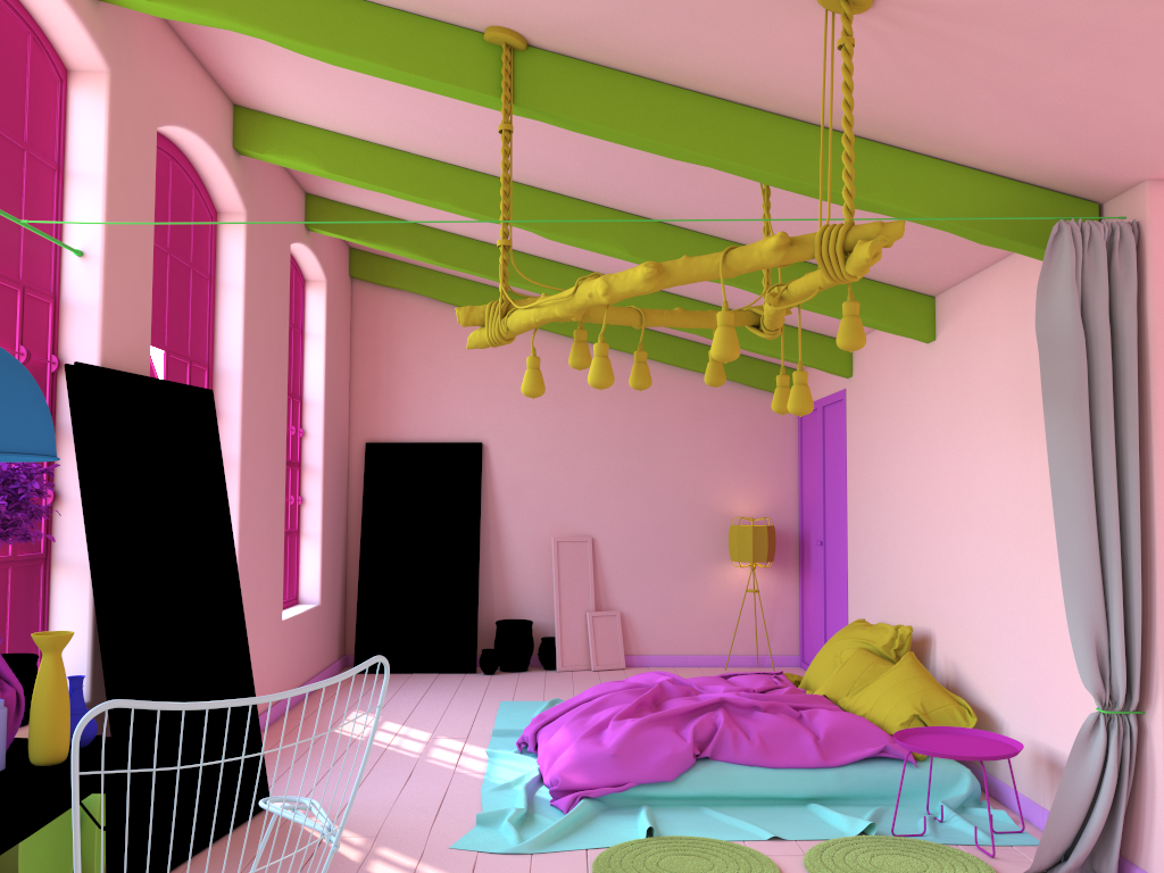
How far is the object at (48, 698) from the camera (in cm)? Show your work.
Endpoints: (52, 631), (47, 766)
True span ≈ 40.3 cm
Span in the image = √((52 - 47)² + (766 - 631)²) = 135 px
Focal length ≈ 1010 px
Depth = focal length × true span / span in the image = 1010 × 40.3 / 135 = 301.5 cm
